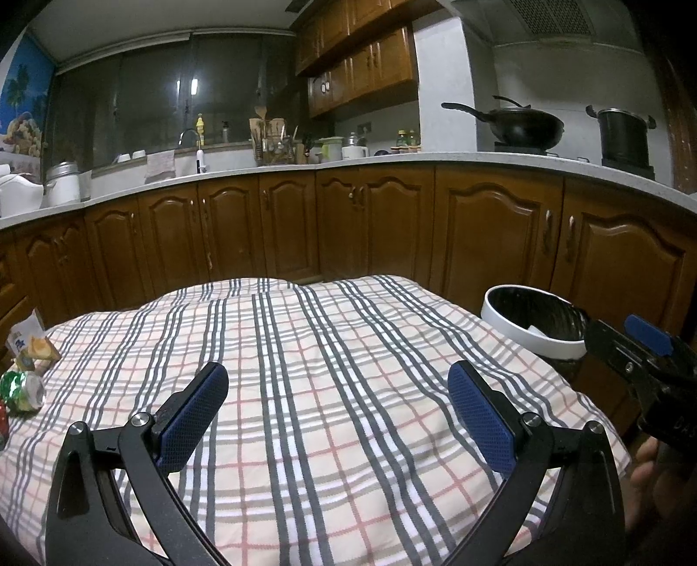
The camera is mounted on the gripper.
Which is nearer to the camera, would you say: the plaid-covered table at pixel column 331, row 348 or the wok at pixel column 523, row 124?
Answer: The plaid-covered table.
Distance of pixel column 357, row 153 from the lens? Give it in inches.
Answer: About 61 in.
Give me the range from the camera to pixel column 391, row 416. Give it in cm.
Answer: About 22 cm.
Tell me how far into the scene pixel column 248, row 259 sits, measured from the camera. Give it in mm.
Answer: About 1508 mm.
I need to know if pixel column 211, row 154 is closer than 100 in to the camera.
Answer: Yes.
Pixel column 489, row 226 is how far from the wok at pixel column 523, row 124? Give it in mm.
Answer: About 422 mm.
